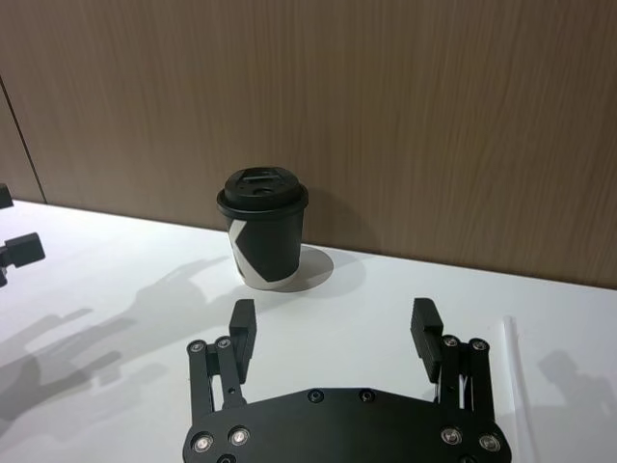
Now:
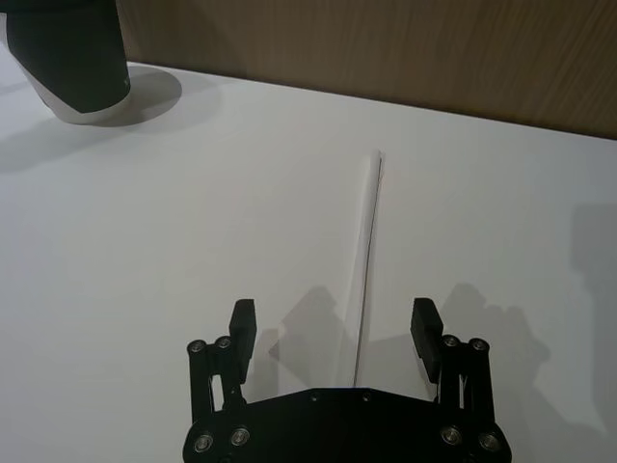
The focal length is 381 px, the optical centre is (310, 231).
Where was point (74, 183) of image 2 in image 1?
[267, 336]
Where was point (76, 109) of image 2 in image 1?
[265, 279]
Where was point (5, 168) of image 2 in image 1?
[217, 322]
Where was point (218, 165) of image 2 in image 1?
[373, 324]
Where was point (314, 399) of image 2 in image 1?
on the gripper
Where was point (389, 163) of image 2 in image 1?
[518, 325]
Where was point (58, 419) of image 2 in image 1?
out of view
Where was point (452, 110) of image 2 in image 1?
[564, 279]
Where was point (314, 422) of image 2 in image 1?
on the gripper
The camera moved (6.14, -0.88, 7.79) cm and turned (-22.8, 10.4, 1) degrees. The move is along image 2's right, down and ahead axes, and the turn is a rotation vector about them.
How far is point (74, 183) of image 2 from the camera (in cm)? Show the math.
Same point in image 1: (267, 336)
Lens distortion: small
With the camera's turn undone = (267, 336) rotated by (22.8, -10.4, -1) degrees = (197, 184)
Disparity in x = 197 - 74 = 123 px
Pixels from centre = 197 - 310 = -113 px
Depth = (focal length * move right - pixels from centre * move ahead) / disparity = (381 * 6.14 - (-113) * 7.79) / 123 = (2339.34 - (-880.27)) / 123 = 3219.61 / 123 = 26.2 cm
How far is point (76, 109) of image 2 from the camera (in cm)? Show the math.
Same point in image 1: (265, 279)
Lens distortion: small
With the camera's turn undone = (265, 279) rotated by (22.8, -10.4, -1) degrees = (189, 124)
Disparity in x = 189 - 76 = 113 px
Pixels from centre = 189 - 310 = -121 px
Depth = (focal length * move right - pixels from centre * move ahead) / disparity = (381 * 6.14 - (-121) * 7.79) / 113 = (2339.34 - (-942.59)) / 113 = 3281.93 / 113 = 29.0 cm
